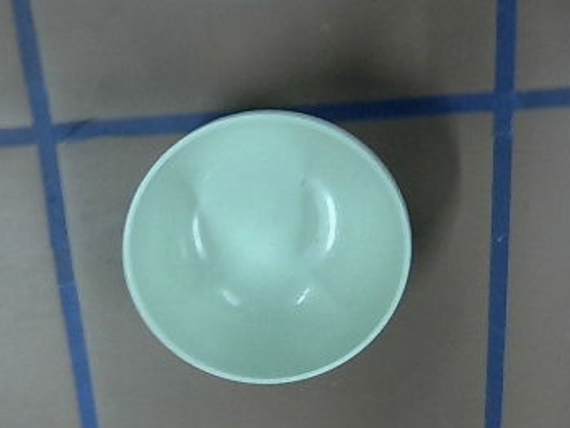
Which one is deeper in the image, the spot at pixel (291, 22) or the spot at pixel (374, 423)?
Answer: I think the spot at pixel (374, 423).
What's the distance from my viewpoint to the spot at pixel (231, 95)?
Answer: Looks like 39.0 centimetres.
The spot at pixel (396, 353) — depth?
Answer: Around 43.4 centimetres.
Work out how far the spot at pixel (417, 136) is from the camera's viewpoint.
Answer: Somewhere near 39.6 centimetres.
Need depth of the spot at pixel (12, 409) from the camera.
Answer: Roughly 44.3 centimetres from the viewpoint.
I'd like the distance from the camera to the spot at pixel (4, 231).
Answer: Somewhere near 41.0 centimetres.
